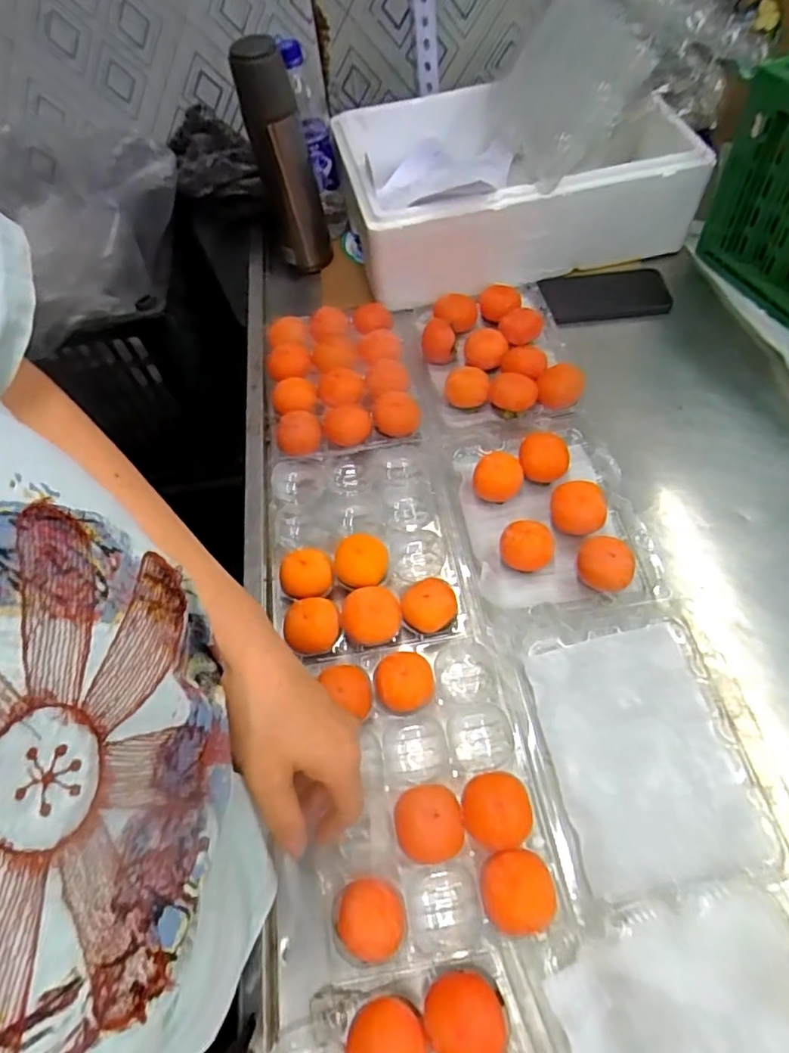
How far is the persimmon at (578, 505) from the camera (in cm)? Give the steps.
Edges: (578, 479), (578, 538)
Physical size ≈ 5.6 cm
Apparent size = 538 - 479 = 59 px
Focal length ≈ 590 px
Distance from the camera = focal length × physical size / apparent size = 590 × 5.6 / 59 = 56.0 cm
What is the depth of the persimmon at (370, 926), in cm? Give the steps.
Edges: (370, 876), (370, 964)
Physical size ≈ 6.2 cm
Apparent size = 964 - 876 = 88 px
Distance from the camera = focal length × physical size / apparent size = 590 × 6.2 / 88 = 41.6 cm
